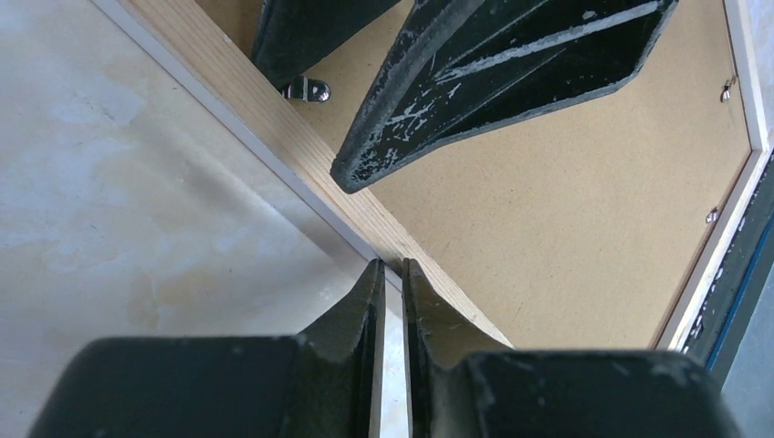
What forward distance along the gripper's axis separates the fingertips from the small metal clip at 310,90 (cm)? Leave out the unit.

3.9

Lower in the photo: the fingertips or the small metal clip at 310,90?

the fingertips

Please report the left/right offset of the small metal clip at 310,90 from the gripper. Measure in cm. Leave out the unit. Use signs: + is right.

-2.8

